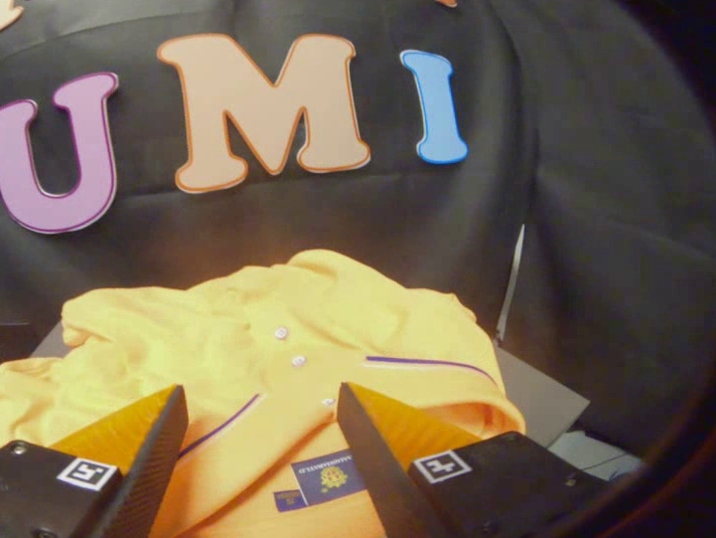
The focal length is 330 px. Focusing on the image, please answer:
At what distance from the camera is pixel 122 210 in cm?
41.5

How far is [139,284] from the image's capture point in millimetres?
474

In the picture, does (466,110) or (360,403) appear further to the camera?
(466,110)

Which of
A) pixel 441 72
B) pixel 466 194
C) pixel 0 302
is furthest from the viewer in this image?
pixel 466 194

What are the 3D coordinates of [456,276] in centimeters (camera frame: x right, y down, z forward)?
(25.6, 2.4, 81.4)

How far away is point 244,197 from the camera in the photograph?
19.75 inches

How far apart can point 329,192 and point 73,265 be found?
493 millimetres

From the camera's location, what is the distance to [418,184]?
651 millimetres

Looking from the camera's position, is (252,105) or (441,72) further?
(441,72)

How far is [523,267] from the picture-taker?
0.943m

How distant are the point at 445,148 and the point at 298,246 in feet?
1.314

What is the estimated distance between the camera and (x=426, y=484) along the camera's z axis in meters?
0.064

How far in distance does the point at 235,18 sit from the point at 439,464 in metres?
0.663

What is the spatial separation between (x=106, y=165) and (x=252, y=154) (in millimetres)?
245

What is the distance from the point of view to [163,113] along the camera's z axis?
38.5 cm

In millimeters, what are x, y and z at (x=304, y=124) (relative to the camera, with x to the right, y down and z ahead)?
(-77, -280, 498)

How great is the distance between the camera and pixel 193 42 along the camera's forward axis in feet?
1.166
